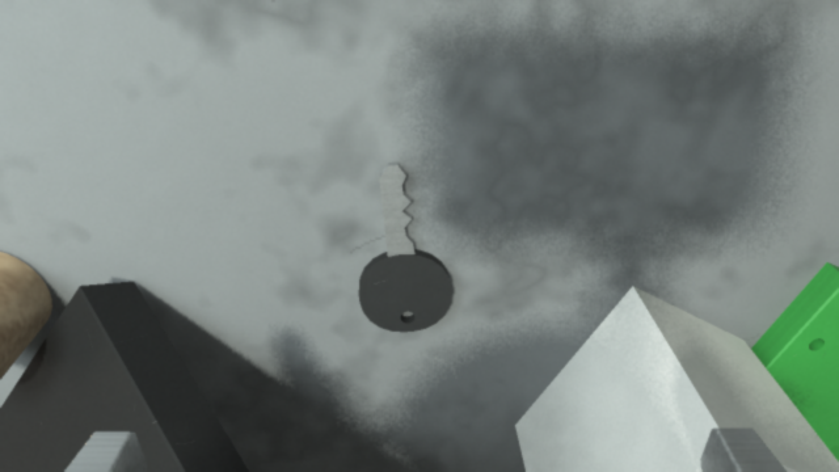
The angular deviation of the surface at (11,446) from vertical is 48 degrees.
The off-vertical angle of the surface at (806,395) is 90 degrees.
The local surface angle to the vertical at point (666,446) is 0 degrees.
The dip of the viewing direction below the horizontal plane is 60 degrees.
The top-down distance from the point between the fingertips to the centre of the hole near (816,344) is 12 cm.
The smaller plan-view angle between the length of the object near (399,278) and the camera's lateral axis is 77 degrees.
